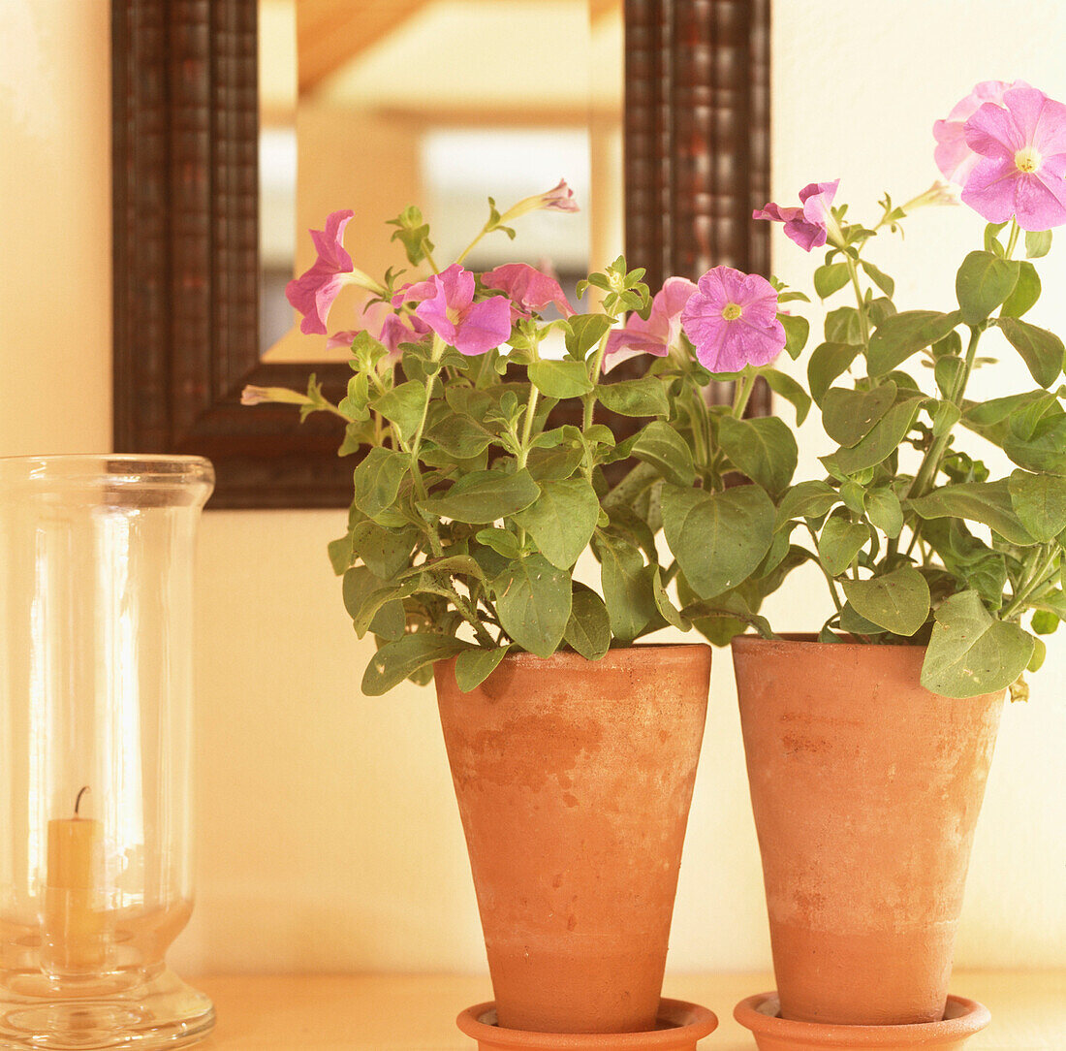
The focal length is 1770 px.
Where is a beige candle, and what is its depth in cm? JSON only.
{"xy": [73, 894], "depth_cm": 91.1}
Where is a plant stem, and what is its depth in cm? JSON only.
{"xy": [944, 439], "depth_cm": 85.0}
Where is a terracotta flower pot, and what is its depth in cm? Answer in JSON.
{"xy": [861, 823], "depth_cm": 82.9}
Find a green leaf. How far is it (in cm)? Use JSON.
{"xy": [976, 508], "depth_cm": 81.2}
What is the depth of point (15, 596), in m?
0.942
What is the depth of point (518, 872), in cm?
83.3
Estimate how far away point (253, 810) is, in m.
1.082
